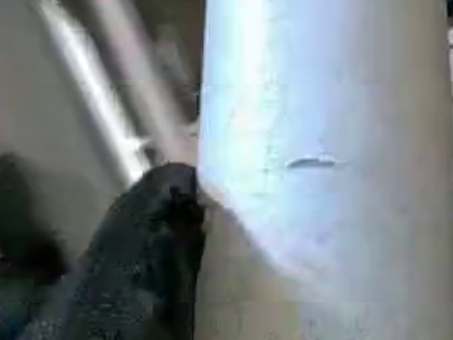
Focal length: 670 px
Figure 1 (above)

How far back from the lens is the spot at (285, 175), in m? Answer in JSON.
{"value_m": 0.088}

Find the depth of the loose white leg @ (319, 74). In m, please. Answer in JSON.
{"value_m": 0.092}

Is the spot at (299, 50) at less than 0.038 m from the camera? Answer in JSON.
{"value": false}

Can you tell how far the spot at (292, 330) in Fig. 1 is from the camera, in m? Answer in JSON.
{"value_m": 0.081}

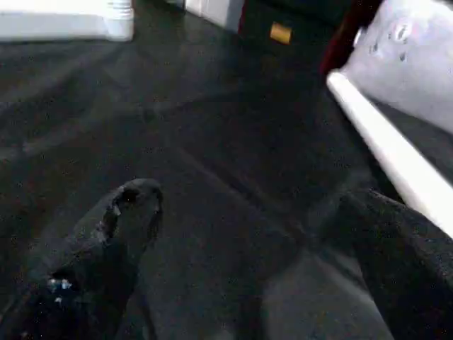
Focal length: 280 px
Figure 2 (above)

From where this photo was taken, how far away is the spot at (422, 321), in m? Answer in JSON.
{"value_m": 0.063}

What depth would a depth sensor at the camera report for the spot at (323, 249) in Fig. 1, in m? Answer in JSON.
{"value_m": 0.083}

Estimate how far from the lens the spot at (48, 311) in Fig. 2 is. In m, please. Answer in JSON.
{"value_m": 0.052}

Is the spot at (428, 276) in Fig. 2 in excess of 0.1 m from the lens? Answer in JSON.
{"value": false}

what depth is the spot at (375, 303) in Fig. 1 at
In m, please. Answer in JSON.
{"value_m": 0.081}

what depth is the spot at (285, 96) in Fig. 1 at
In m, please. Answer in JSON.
{"value_m": 0.092}

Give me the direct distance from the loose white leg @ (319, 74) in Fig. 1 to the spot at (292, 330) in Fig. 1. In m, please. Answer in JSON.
{"value_m": 0.035}

